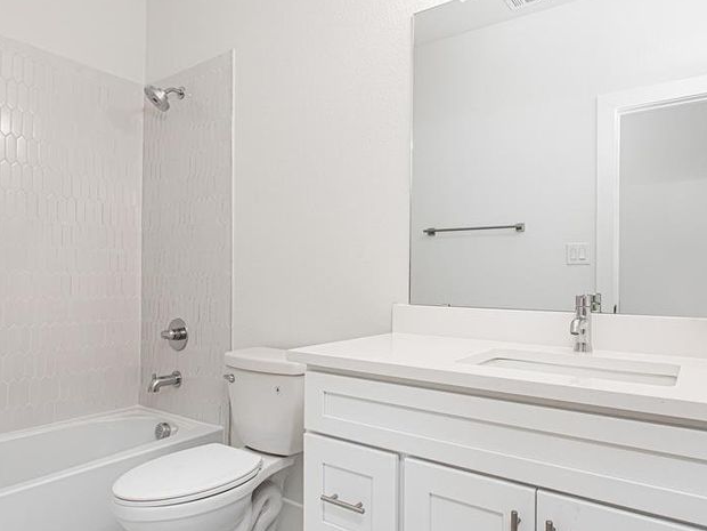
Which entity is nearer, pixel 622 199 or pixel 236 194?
pixel 622 199

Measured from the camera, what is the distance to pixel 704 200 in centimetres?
118

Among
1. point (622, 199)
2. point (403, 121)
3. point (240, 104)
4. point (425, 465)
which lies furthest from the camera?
point (240, 104)

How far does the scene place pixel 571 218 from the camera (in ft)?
4.51

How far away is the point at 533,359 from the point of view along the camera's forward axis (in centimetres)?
126

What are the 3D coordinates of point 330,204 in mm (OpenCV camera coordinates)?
(-83, -219, 1869)

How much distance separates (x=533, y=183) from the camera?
1.44 m

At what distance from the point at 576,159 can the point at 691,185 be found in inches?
11.2

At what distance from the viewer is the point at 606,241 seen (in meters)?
1.32

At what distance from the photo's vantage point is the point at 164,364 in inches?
97.2

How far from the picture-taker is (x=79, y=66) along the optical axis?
2370 millimetres

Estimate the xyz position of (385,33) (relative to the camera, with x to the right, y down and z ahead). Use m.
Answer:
(0.11, -0.78, 1.73)

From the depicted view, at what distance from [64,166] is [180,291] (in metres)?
0.74

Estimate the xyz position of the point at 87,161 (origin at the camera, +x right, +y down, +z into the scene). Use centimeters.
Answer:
(-123, -48, 240)

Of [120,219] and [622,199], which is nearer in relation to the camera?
[622,199]

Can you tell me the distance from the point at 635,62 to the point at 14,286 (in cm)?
236

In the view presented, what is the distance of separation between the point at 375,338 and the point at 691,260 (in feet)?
2.75

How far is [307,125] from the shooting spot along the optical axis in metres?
1.94

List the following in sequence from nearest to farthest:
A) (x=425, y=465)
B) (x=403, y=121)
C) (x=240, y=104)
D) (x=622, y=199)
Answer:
(x=425, y=465), (x=622, y=199), (x=403, y=121), (x=240, y=104)

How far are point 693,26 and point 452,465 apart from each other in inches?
45.8

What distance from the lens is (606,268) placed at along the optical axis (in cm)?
131

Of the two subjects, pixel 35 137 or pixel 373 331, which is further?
pixel 35 137

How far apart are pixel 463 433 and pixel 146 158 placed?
7.33 feet
